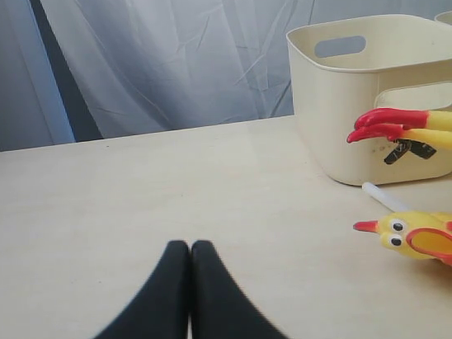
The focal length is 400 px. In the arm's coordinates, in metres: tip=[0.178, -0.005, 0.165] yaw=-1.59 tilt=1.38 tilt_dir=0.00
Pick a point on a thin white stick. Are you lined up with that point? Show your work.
Thin white stick: pixel (386, 197)
Spot straight below the gripper: below the picture
Gap right in the picture ≈ 0.192 m
Gap up in the picture ≈ 0.271 m
Picture right, in the arm's axes = (cos(yaw), sin(yaw)) = (cos(-1.59), sin(-1.59)) = (-0.019, -1.000)
Picture up, in the arm's axes = (-sin(yaw), cos(yaw)) = (1.000, -0.019)
Move = gap right · picture right + gap up · picture up = 0.192 · (-0.019, -1.000) + 0.271 · (1.000, -0.019) = (0.267, -0.197) m
Goal = tip + move = (0.178, -0.005) + (0.267, -0.197) = (0.445, -0.202) m
Length of the move = √(0.267² + (-0.197)²) = 0.332 m
Lined up (within 0.02 m)? 0.332 ≥ 0.02, so no
